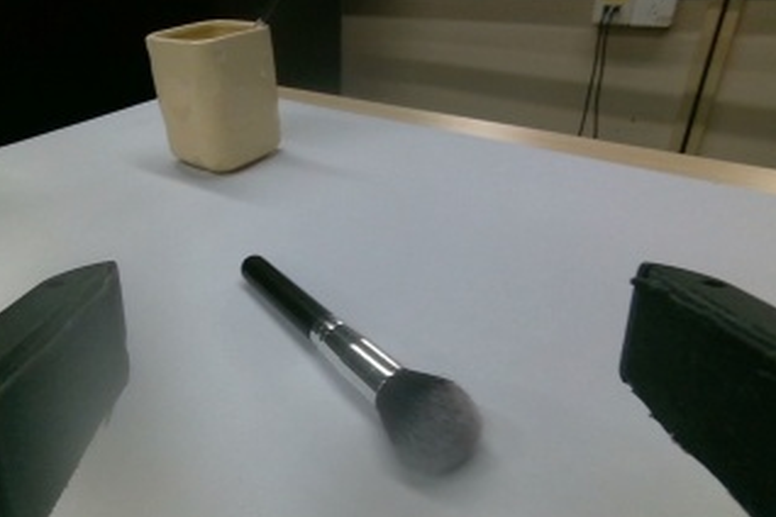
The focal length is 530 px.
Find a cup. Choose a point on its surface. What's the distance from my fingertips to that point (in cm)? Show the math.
Where the fingertips would meet: pixel (367, 276), depth ~ 11.2 cm
Cup: pixel (213, 69), depth ~ 39.9 cm
Forward = object depth - fingertip depth = 39.9 - 11.2 = 28.7 cm
Right of the fingertips ~ -9.3 cm
Down from the fingertips ~ -13.9 cm
Total distance = sqrt(forward**2 + right**2 + down**2) = sqrt(28.7**2 + (-9.3)**2 + (-13.9)**2) = 33.2 cm
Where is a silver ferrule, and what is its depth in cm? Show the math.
Pixel: (350, 349)
Edges: (339, 367), (364, 337)
Size in pixels = sqrt((364 - 339)**2 + (367 - 337)**2) = 39 px
Physical size ~ 1.7 cm
Depth = focal length * physical size / size in pixels = 530 * 1.7 / 39 = 23.1 cm
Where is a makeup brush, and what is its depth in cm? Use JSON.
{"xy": [425, 408], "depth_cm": 18.7}
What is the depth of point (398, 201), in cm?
38.1
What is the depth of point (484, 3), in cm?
142.4
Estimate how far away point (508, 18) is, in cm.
140.5
